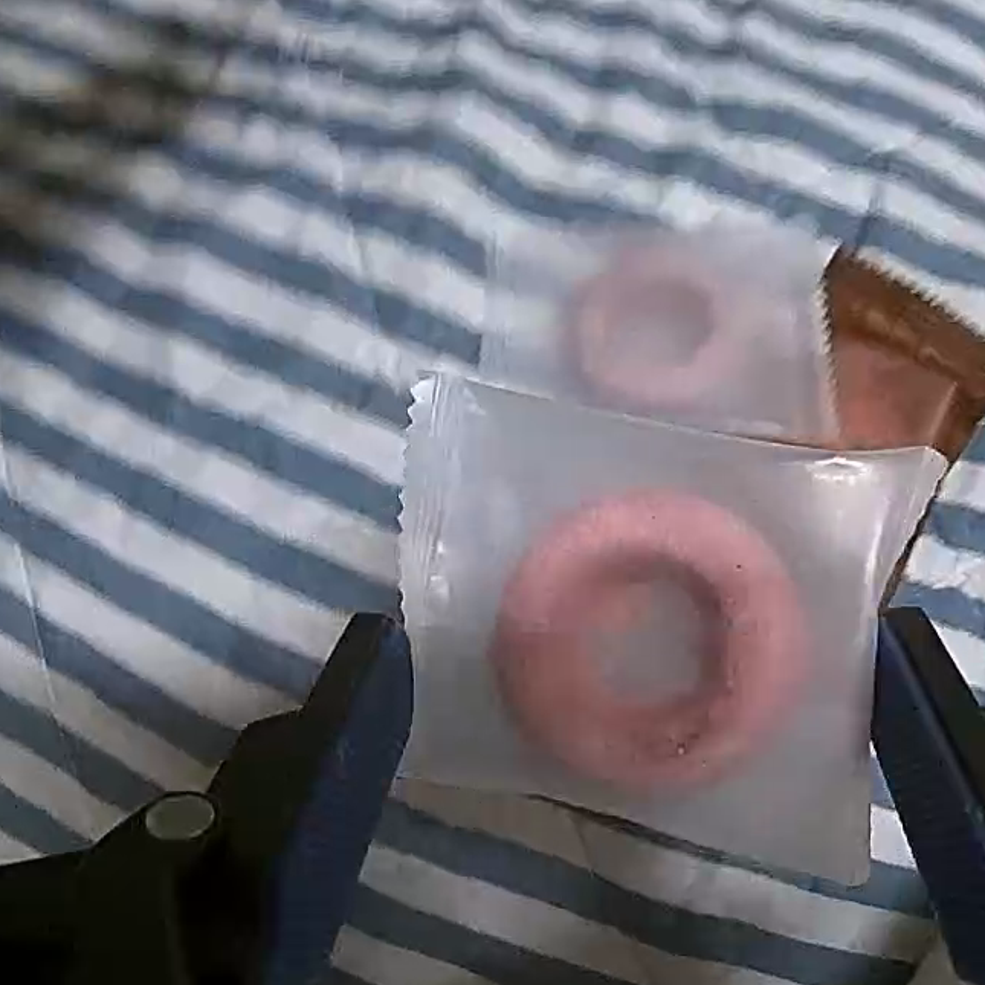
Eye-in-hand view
Operator: If you had to point to where the striped bed cover at (9, 484) isn't, would you point right or left of centre?
(A) left
(B) right
Robot: B
Operator: In a top-bottom mirrored copy of this photo, which side shows the striped bed cover at (9, 484), left or right?
(A) left
(B) right
Robot: A
